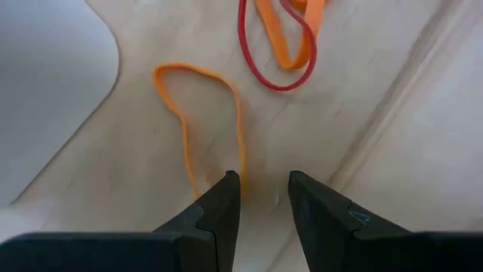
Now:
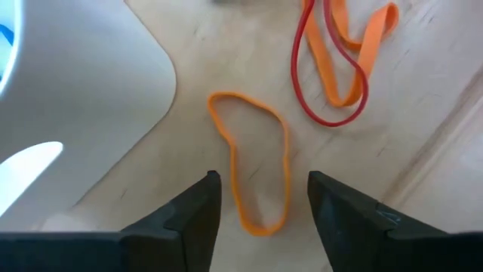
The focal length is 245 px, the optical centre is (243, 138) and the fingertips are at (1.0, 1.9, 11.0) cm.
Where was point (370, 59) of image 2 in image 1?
[316, 16]
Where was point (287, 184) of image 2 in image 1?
[243, 158]
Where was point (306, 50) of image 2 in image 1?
[253, 12]
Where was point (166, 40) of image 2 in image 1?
[108, 14]
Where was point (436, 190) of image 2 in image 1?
[391, 149]
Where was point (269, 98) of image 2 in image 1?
[218, 67]
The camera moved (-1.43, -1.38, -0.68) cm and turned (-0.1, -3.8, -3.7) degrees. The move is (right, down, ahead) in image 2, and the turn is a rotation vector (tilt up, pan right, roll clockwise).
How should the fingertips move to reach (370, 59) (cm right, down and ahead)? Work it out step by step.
Match in image 1: (316, 16)
Lens distortion: small
With the camera's turn undone = (316, 16) rotated by (0.1, 3.8, 3.7) degrees = (342, 18)
Shift in y = 18 - 59 = -41 px
Pixels from centre = 18 - 138 = -120 px
Depth = (focal length * move down - pixels from centre * move ahead) / shift = (245 * (-1.38) - (-120) * (-0.68)) / (-41) = (-338.1 - 81.6) / (-41) = -419.7 / (-41) = 10.2 cm
Right of the camera = (x - centre x) * depth / focal length = (370 - 243) * 10.2 / 245 = 5.3 cm
Down from the camera = (y - centre y) * depth / focal length = (59 - 138) * 10.2 / 245 = -3.3 cm
Offset = (right, down, depth) - fingertips = (5.3, -3.3, 10.2) - (1.0, 1.9, 11.0) = (4.3, -5.2, -0.8) cm
Is that point where the fingertips would close? no
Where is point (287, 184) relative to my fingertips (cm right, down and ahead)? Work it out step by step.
Match in image 1: (243, 158)
Lens distortion: small
With the camera's turn undone = (243, 158) rotated by (0.1, 3.8, 3.7) degrees = (258, 158)
Shift in x = 258 - 287 = -29 px
Pixels from centre = 258 - 243 = 15 px
Depth = (focal length * move right - pixels from centre * move ahead) / shift = (245 * (-1.43) - 15 * (-0.68)) / (-29) = (-350.35 - (-10.2)) / (-29) = -340.15 / (-29) = 11.7 cm
Right of the camera = (x - centre x) * depth / focal length = (287 - 243) * 11.7 / 245 = 2.1 cm
Down from the camera = (y - centre y) * depth / focal length = (184 - 138) * 11.7 / 245 = 2.2 cm
Offset = (right, down, depth) - fingertips = (2.1, 2.2, 11.7) - (1.0, 1.9, 11.0) = (1.1, 0.3, 0.7) cm
Is that point where the fingertips would close? maybe
